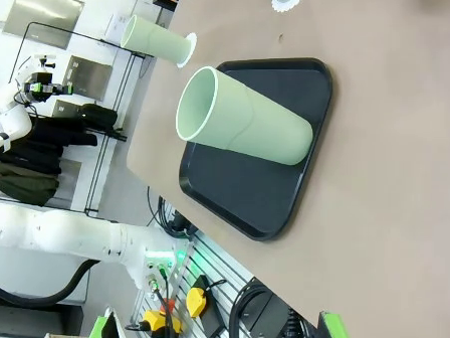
width of the tray cup?
1: 51 mm
2: 72 mm
2
What's the camera depth reading for the tray cup?
1: 368 mm
2: 707 mm
1
